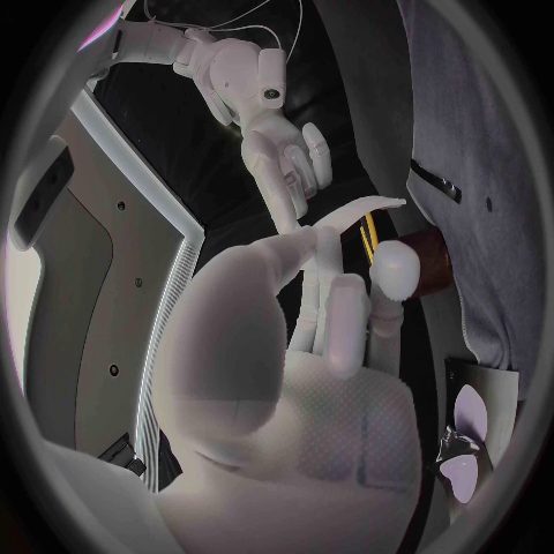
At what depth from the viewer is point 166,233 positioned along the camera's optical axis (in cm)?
112.1

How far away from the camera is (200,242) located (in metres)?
1.312

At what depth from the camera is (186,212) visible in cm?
121.0

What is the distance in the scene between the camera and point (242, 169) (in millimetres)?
944

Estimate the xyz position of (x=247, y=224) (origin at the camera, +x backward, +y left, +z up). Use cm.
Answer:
(-110.5, 22.8, 31.1)

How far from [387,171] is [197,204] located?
1.343 metres

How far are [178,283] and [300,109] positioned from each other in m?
1.328

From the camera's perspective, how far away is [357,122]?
374 millimetres

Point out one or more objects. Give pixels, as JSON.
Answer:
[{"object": "thin white strip", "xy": [351, 215]}]

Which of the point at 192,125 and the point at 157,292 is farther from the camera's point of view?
the point at 157,292

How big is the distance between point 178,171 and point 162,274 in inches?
26.61

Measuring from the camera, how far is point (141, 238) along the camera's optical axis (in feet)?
3.184

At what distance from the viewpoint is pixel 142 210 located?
3.186 feet

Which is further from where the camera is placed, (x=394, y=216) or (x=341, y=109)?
(x=341, y=109)

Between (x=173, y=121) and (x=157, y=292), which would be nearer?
(x=173, y=121)

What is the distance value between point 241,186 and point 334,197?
0.643 metres

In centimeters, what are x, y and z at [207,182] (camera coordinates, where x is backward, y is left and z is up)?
(-103.8, 54.4, 57.6)

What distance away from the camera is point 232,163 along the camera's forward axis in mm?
919
